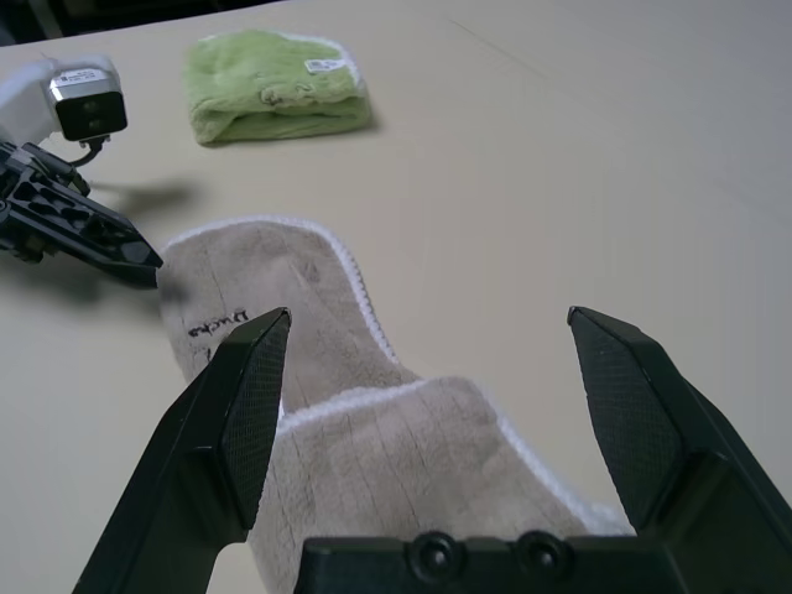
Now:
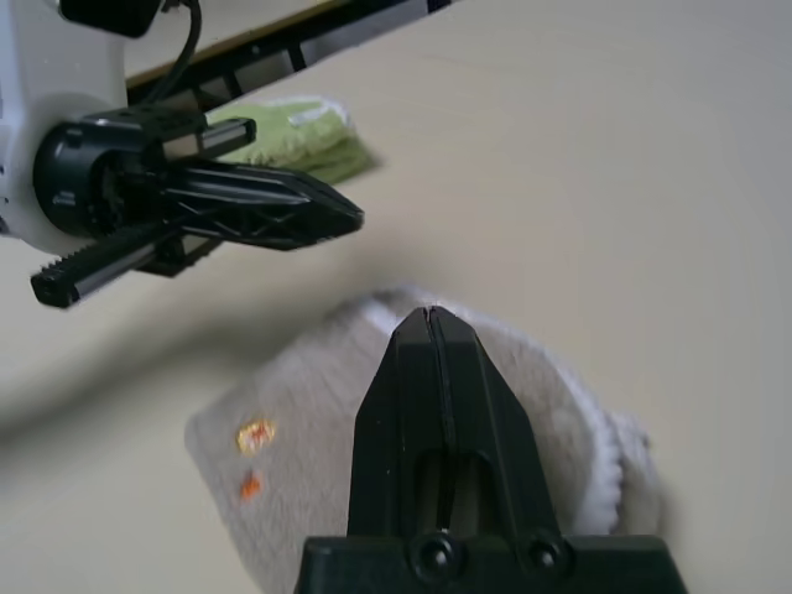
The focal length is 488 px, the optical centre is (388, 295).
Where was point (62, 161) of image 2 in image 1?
moved
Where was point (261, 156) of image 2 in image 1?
[272, 93]
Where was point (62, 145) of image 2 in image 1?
moved
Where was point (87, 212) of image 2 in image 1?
moved
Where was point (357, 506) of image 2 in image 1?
on the gripper
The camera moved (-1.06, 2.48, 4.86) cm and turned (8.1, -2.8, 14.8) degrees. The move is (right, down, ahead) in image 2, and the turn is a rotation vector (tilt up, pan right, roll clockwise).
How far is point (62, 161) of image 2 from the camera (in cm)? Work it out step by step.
In image 1: it moved, so can't triangulate
Depth ≈ 20.2 cm
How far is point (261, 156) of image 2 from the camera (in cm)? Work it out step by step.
In image 1: (272, 93)
Lens distortion: small
With the camera's turn undone = (272, 93) rotated by (-8.1, 2.8, -14.8) degrees = (265, 202)
Disparity in y = 202 - 156 = 46 px
Pixels from centre = 202 - 295 = -93 px
Depth = (focal length × move down - pixels from centre × move ahead) / disparity = (488 × 2.48 - (-93) × 4.86) / 46 = (1210.24 - (-451.98)) / 46 = 1662.22 / 46 = 36.1 cm
